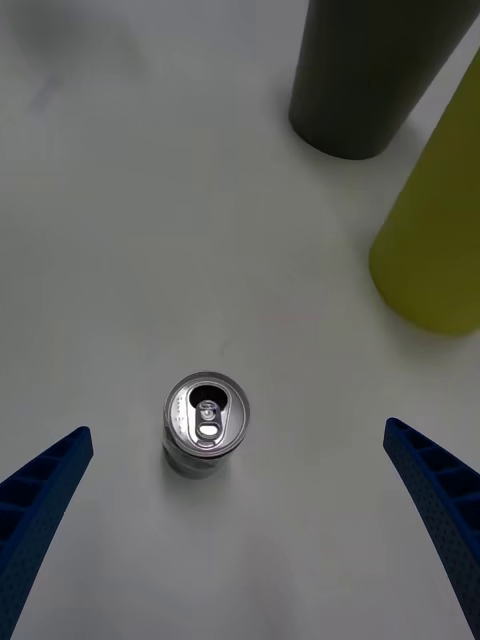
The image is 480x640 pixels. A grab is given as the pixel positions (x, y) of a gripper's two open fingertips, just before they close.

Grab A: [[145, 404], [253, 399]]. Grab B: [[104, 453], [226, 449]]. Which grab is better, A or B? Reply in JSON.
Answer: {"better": "A", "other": "finger_hits_object"}

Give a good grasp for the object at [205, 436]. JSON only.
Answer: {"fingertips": [[150, 403], [254, 446]]}

